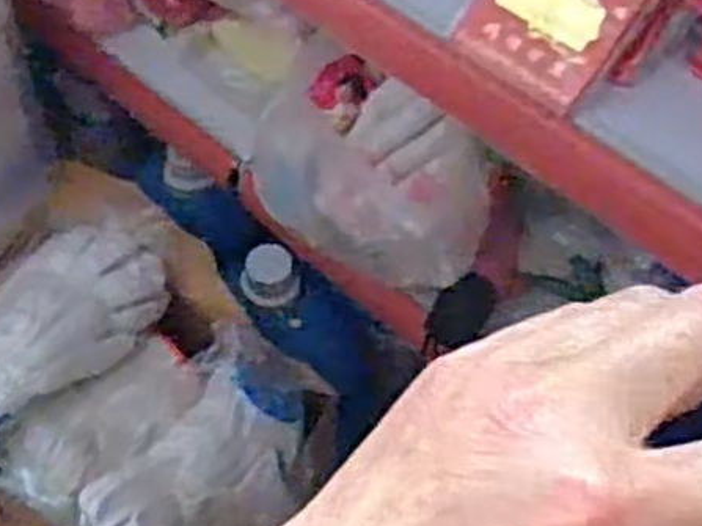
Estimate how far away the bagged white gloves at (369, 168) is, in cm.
80.5
